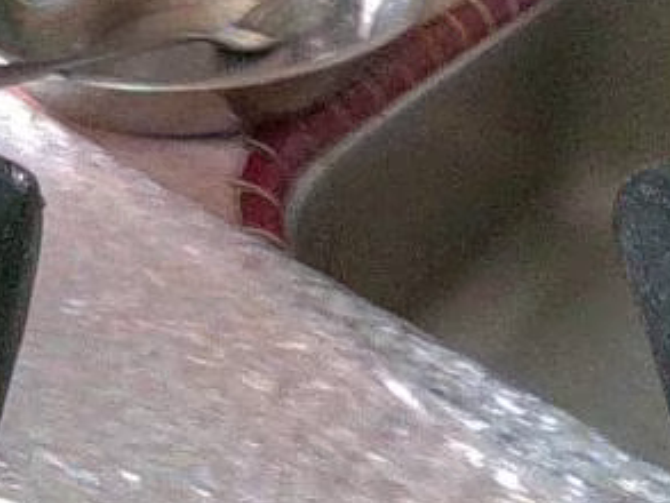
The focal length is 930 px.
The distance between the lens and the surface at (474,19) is 36.5 cm.
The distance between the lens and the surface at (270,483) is 16.8 cm.
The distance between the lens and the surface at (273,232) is 26.7 cm.
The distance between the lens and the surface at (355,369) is 19.0 cm.
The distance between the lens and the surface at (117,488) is 16.7 cm.
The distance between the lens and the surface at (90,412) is 18.0 cm.
